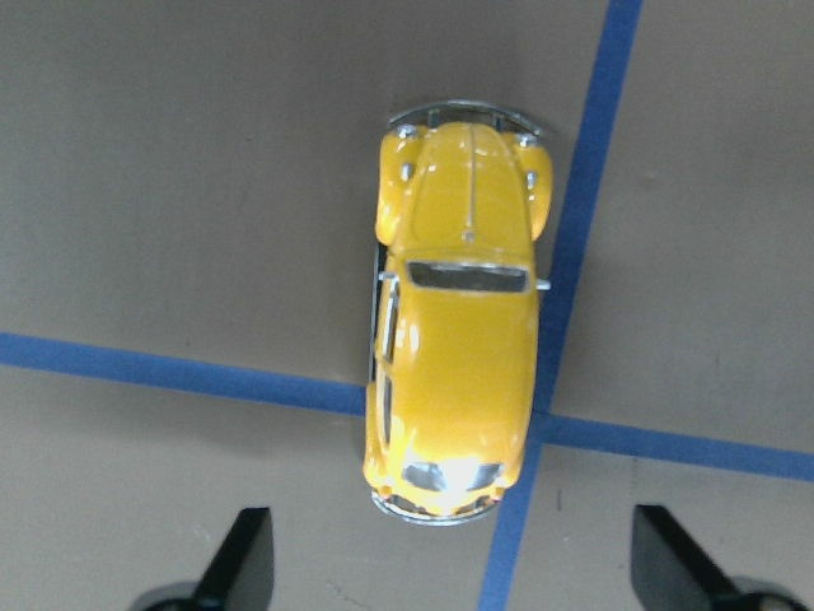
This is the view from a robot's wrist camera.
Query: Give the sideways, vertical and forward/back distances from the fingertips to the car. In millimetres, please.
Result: Right by 1 mm; up by 94 mm; back by 5 mm.
